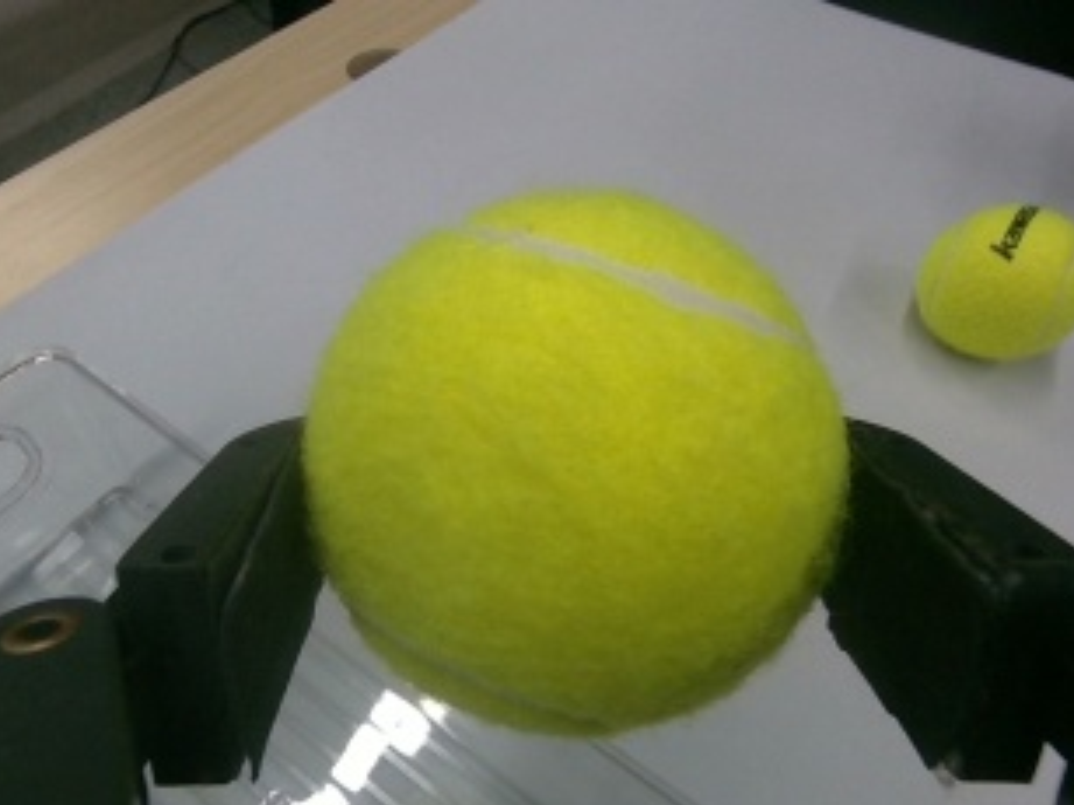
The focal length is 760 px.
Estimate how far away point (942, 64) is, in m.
0.51
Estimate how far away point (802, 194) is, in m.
0.41
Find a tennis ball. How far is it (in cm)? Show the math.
Location: (1005, 278)
Endpoints: (1007, 208), (1007, 358)
Size in the image = 358 - 208 = 150 px
Actual size ≈ 6.3 cm
Depth = focal length * actual size / size in the image = 760 * 6.3 / 150 = 31.9 cm
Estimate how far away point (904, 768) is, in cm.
24.0
